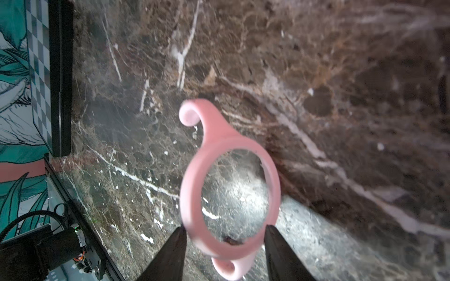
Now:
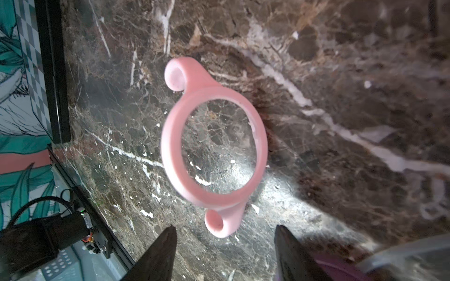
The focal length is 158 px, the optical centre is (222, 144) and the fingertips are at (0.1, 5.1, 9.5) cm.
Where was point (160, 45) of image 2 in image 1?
[174, 79]
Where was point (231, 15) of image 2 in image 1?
[248, 63]
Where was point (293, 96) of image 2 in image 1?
[307, 146]
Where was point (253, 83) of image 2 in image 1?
[266, 128]
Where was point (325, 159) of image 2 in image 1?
[338, 210]
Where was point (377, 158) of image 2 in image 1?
[390, 216]
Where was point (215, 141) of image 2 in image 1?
[225, 177]
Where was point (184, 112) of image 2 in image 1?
[206, 163]
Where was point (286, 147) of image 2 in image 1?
[299, 193]
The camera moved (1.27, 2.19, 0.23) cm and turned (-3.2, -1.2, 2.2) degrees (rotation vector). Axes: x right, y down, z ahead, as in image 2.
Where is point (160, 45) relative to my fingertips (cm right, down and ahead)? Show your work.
In image 1: (174, 79)
Lens distortion: small, but non-square pixels can throw off triangulation
Depth: about 15.3 cm
Right of the camera: about -6.1 cm
Down from the camera: about -9.0 cm
From the fingertips = (right, down, depth) - fingertips = (-6.1, -9.0, 15.3) - (0.1, 5.1, 9.5) = (-6.2, -14.1, 5.8) cm
Between the fingers? no
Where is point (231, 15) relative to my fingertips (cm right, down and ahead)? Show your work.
In image 1: (248, 63)
Lens distortion: small
Corrected for the turn = (248, 63) rotated by (3.2, 1.2, -2.2) degrees = (249, 50)
Shift in y = 50 - 15 = 35 px
Pixels from centre = 50 - 144 = -94 px
Depth = (focal length * move down - pixels from centre * move ahead) / shift = (158 * 2.19 - (-94) * 0.23) / 35 = (346.02 - (-21.62)) / 35 = 367.64 / 35 = 10.5 cm
Right of the camera: about 0.6 cm
Down from the camera: about -8.1 cm
From the fingertips = (right, down, depth) - fingertips = (0.6, -8.1, 10.5) - (0.1, 5.1, 9.5) = (0.5, -13.2, 1.0) cm
Between the fingers? no
